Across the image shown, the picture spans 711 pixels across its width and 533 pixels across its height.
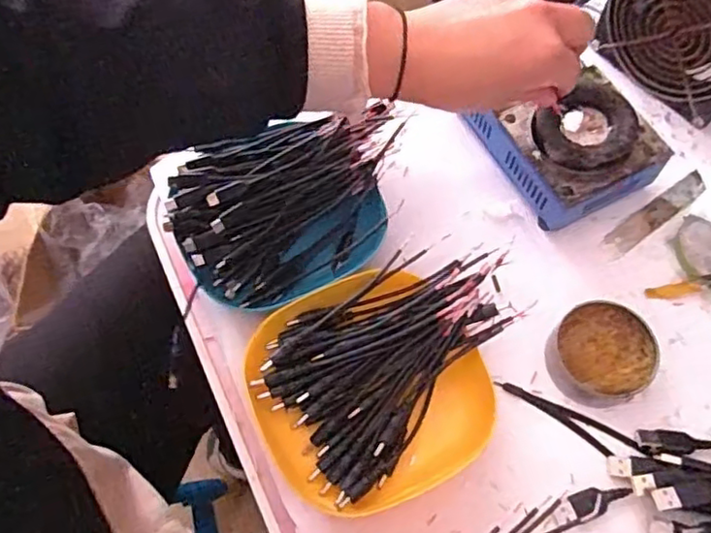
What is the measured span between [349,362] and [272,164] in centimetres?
15.3

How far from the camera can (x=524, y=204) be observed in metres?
0.471

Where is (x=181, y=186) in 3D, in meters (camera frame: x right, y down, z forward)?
(-0.121, -0.056, 0.444)

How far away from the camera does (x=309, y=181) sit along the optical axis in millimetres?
449

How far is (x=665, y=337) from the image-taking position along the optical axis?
1.420 feet

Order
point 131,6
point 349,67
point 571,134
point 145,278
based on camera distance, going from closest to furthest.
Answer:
1. point 131,6
2. point 349,67
3. point 571,134
4. point 145,278

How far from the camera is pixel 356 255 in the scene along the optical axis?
0.438 meters

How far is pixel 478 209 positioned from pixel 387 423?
0.178 meters

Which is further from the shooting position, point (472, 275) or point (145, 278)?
point (145, 278)

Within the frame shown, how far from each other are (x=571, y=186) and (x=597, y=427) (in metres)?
0.161

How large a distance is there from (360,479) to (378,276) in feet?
0.419

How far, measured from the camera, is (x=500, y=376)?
1.384 ft

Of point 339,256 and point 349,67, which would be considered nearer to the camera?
point 349,67

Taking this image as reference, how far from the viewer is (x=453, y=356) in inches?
15.75

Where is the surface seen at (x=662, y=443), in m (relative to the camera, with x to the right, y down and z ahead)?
(0.190, 0.109, 0.394)

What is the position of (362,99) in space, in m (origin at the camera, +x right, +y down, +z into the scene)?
(0.004, -0.094, 0.357)

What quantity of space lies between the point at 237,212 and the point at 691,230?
328 mm

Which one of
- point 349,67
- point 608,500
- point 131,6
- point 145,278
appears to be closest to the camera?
point 131,6

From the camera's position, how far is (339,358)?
0.400 meters

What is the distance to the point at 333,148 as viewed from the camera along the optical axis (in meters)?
0.455

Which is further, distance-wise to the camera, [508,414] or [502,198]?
[502,198]

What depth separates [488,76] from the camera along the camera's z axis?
0.361 meters

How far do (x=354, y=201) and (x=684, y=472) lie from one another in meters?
0.269
